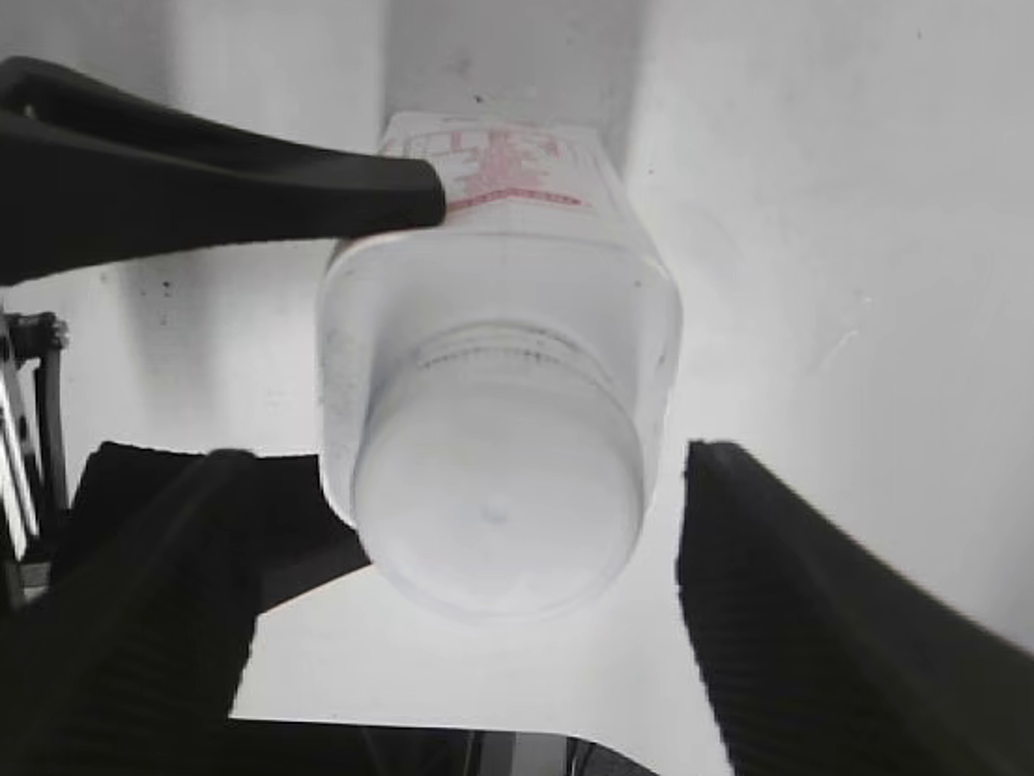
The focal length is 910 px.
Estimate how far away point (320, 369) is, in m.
0.145
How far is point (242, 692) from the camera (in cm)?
29.6
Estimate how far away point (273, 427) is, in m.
0.254
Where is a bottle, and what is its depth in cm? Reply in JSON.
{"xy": [500, 344], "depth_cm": 12.3}
